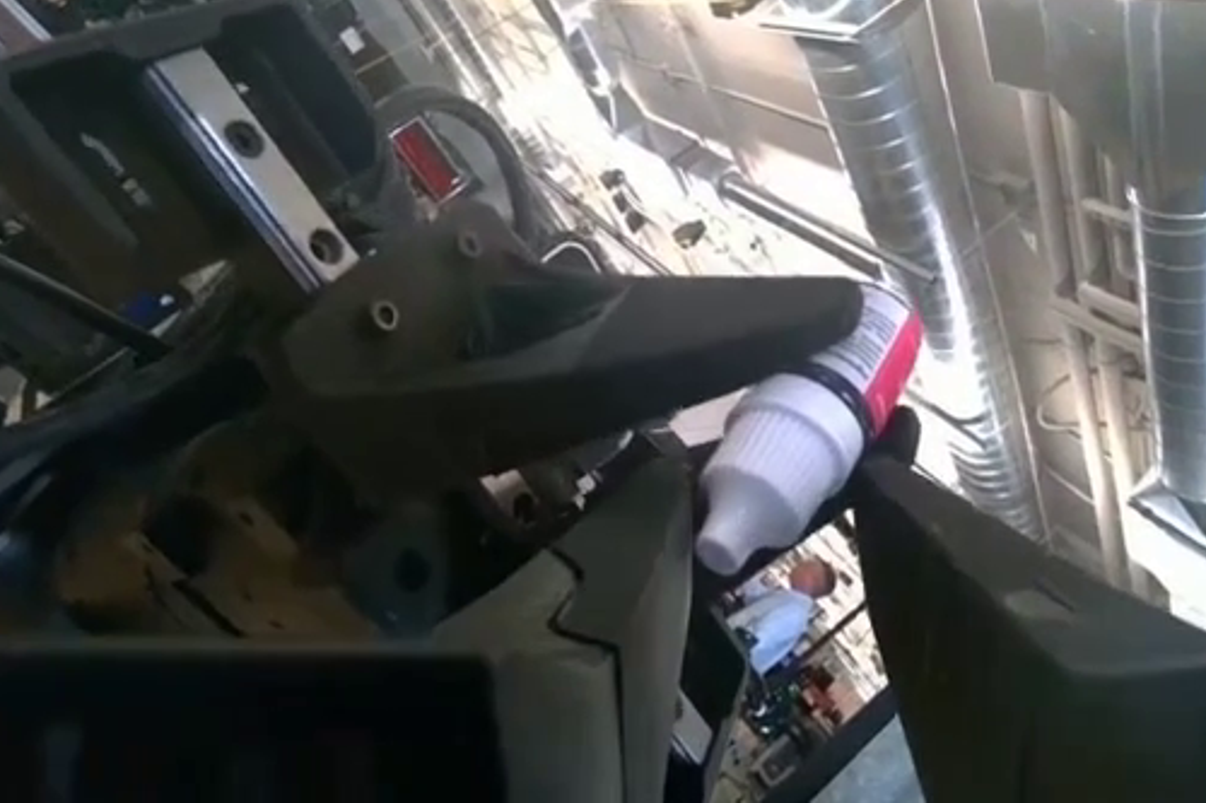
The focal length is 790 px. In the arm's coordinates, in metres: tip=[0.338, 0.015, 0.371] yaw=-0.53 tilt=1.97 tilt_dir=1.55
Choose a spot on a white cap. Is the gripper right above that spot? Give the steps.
White cap: pixel (780, 466)
Going straight down, the gripper lands at: (775, 500)
Gap right in the picture ≈ -0.003 m
Gap up in the picture ≈ -0.009 m (measured in the arm's xy plane; from this camera angle, the point appears above the landing spot)
Picture right, in the arm's axes = (cos(yaw), sin(yaw)) = (cos(-0.53), sin(-0.53)) = (0.863, -0.506)
Picture up, in the arm's axes = (-sin(yaw), cos(yaw)) = (0.506, 0.863)
Move = gap right · picture right + gap up · picture up = -0.003 · (0.863, -0.506) + (-0.009) · (0.506, 0.863) = (-0.007, -0.006) m
Goal = tip + move = (0.338, 0.015) + (-0.007, -0.006) = (0.331, 0.009) m
Length of the move = √((-0.007)² + (-0.006)²) = 0.009 m
Lined up (within 0.02 m)? 0.009 < 0.02, so yes
